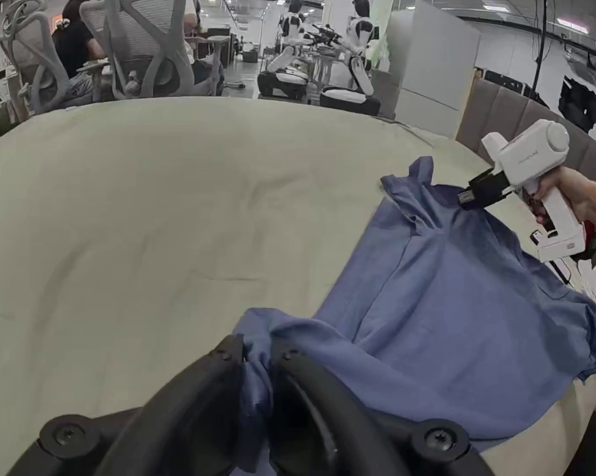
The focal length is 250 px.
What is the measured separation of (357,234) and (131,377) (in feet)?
0.877

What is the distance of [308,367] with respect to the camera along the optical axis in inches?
3.32

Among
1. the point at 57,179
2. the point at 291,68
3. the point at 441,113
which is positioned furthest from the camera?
the point at 291,68

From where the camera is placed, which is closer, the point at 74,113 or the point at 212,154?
the point at 212,154

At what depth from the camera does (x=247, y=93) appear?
315.2 cm

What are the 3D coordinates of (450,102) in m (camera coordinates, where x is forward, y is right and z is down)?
(2.612, 2.087, -1.729)

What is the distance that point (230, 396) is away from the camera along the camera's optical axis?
0.076 metres

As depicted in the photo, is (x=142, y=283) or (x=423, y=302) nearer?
(x=142, y=283)

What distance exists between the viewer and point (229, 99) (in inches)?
29.22

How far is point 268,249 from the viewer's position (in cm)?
24.5

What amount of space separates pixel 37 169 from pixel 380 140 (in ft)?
2.690

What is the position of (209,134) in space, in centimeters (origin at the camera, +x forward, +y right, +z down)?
(45.2, -17.4, -21.1)

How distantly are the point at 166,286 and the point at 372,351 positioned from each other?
176 mm

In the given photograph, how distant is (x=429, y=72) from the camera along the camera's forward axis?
2378 millimetres

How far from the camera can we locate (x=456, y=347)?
18.9 cm

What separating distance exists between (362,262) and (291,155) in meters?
0.264

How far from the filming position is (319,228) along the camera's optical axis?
288 mm

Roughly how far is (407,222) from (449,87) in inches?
134.50

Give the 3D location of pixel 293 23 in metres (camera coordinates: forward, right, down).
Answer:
(2.531, 0.084, -2.859)

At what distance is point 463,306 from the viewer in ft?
0.733

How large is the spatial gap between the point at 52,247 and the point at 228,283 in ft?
0.666

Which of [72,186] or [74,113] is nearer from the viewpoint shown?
[72,186]

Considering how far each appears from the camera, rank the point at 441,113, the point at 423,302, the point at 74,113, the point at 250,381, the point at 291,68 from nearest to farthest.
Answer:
the point at 250,381, the point at 423,302, the point at 74,113, the point at 441,113, the point at 291,68
